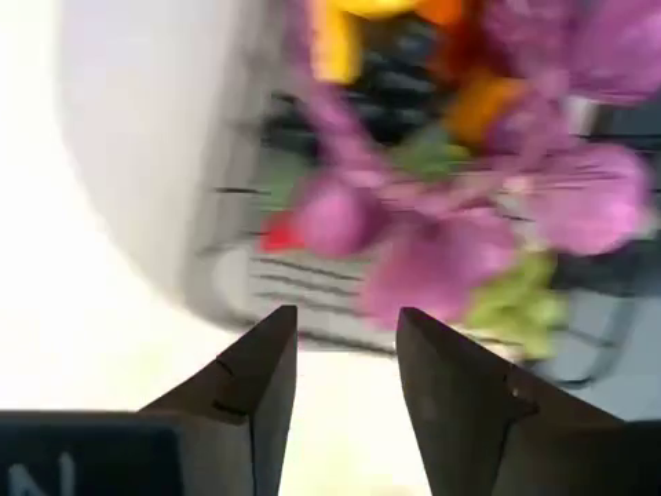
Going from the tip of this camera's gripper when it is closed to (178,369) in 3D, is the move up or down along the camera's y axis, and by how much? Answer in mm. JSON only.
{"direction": "down", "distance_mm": 66}

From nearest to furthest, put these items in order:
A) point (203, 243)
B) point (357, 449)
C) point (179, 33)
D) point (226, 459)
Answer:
point (226, 459) < point (179, 33) < point (203, 243) < point (357, 449)

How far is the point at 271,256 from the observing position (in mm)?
310

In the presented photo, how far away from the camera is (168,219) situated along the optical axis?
0.287m

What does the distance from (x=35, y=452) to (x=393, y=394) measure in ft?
1.176

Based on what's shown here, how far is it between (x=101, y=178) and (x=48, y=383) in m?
0.141

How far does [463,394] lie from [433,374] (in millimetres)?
12

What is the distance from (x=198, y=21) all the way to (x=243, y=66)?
36mm

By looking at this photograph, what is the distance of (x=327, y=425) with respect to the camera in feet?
1.155

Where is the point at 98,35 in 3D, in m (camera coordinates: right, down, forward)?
(-0.137, -0.126, 0.256)

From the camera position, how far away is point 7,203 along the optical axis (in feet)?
0.882

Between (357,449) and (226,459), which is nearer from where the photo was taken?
(226,459)

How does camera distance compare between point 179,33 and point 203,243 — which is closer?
point 179,33

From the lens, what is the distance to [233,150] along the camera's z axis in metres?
0.290

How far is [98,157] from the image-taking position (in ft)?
0.896

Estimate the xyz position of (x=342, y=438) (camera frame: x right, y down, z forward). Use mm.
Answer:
(9, 154, 358)

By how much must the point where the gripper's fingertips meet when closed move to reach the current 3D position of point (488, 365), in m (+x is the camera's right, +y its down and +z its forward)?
(0.021, -0.001, -0.037)

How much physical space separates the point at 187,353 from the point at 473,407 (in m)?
0.279

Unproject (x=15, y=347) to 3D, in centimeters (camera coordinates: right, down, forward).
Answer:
(-20.5, 6.5, 27.7)

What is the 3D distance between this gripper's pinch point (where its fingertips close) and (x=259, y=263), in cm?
20.7

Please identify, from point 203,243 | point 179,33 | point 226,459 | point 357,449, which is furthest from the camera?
point 357,449

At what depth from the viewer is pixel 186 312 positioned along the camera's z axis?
0.308 m

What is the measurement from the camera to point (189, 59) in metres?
0.269

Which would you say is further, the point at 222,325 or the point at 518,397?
the point at 222,325

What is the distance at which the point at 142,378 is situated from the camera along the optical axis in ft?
0.996

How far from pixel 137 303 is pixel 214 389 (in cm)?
26.0

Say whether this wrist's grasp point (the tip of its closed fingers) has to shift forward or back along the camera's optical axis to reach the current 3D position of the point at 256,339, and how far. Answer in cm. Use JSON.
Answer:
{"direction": "back", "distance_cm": 2.6}
